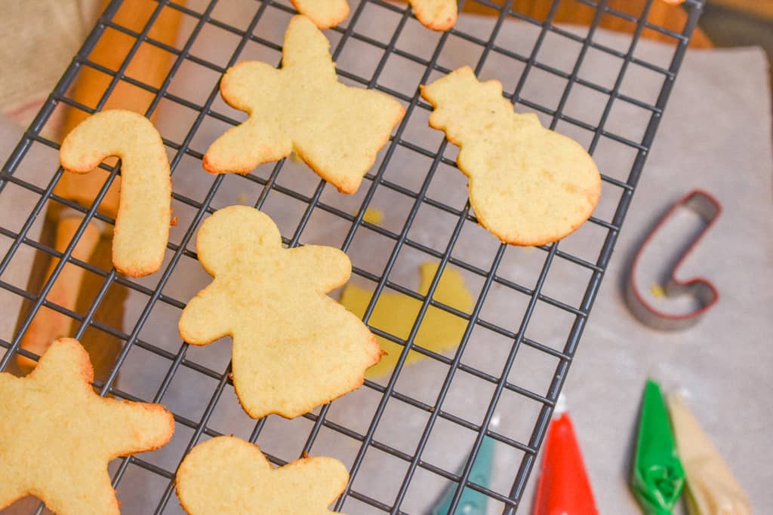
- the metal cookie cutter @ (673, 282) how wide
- About 0.044 m.
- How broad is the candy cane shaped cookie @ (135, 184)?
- Something like 0.039 m.
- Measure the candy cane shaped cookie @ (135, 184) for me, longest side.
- About 0.063 m.
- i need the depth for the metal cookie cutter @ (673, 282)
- Somewhere near 0.522 m.
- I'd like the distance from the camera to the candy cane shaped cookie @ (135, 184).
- I'd estimate 0.406 m.
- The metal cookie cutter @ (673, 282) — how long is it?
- It measures roughly 0.070 m.
